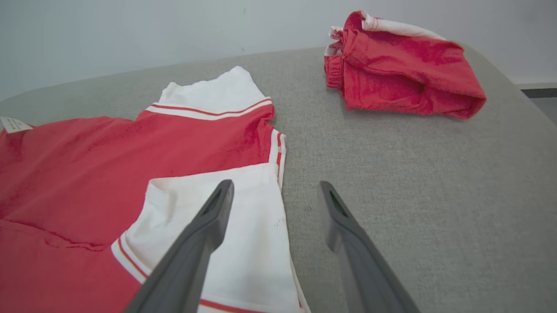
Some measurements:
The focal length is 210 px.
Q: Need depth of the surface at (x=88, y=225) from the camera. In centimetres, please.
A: 19.7 centimetres
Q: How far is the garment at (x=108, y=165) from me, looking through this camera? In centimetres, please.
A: 22.9 centimetres
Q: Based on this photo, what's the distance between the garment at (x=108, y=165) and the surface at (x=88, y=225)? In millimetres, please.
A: 67 millimetres
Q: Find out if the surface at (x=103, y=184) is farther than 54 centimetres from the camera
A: No
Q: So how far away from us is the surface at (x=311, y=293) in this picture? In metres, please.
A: 0.151 metres
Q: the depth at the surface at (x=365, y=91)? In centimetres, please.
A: 22.2 centimetres
